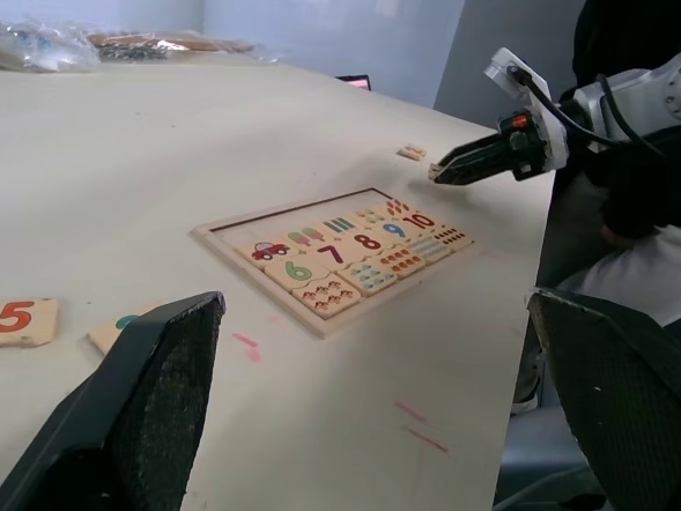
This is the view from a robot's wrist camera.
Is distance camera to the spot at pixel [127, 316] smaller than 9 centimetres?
No
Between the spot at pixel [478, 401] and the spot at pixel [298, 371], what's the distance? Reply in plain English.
roughly 9.1 centimetres
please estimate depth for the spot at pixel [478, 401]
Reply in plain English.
22.9 centimetres, roughly.
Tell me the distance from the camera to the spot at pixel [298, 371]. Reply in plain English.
I'd estimate 22.0 centimetres.
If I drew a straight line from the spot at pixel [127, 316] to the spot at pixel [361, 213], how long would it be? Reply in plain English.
Roughly 20.9 centimetres.
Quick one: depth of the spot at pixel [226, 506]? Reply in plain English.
That's 15.7 centimetres.
